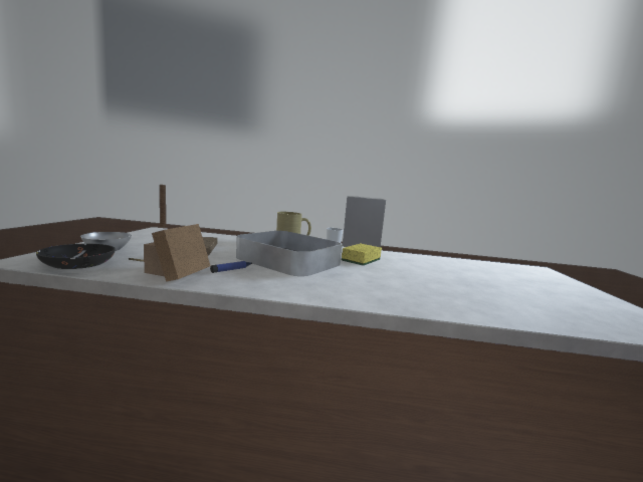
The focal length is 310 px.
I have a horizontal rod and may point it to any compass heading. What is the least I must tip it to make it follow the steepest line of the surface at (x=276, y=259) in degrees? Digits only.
90
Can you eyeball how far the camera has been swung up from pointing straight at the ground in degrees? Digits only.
79
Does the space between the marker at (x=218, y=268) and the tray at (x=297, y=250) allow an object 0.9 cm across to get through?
Yes
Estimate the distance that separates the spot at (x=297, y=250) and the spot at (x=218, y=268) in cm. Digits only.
30.7
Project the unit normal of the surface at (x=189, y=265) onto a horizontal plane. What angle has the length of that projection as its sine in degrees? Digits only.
71
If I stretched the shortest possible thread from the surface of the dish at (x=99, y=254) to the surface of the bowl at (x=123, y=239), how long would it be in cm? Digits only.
1.2
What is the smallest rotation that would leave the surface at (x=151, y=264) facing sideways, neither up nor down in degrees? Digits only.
0
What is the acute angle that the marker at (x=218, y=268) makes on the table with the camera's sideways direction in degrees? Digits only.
45
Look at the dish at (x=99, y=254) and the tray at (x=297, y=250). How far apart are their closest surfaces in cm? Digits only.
27.1
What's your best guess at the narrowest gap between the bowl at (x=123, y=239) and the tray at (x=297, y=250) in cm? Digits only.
27.3
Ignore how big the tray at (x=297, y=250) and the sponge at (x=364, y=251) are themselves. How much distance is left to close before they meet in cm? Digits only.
2.4
